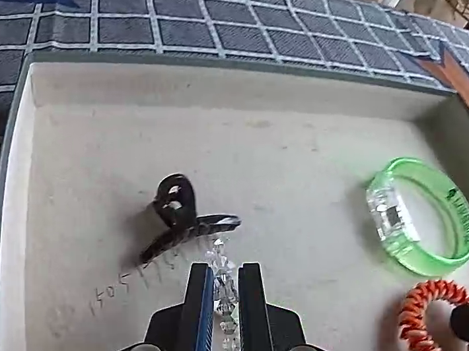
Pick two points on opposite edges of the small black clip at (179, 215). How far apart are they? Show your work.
Actual size ≈ 3.4 cm
Edge pixels: (166, 178), (189, 239)
Size in pixels = √((189 - 166)² + (239 - 178)²) = 65 px
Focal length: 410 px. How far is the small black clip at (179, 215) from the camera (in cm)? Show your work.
Distance from the camera = focal length · actual size / size in pixels = 410 · 3.4 / 65 = 21.4 cm
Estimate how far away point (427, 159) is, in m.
0.293
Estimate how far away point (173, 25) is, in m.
0.318
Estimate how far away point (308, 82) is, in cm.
26.4
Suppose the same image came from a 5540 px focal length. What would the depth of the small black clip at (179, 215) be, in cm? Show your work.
Distance from the camera = focal length · actual size / size in pixels = 5540 · 3.4 / 65 = 289.8 cm
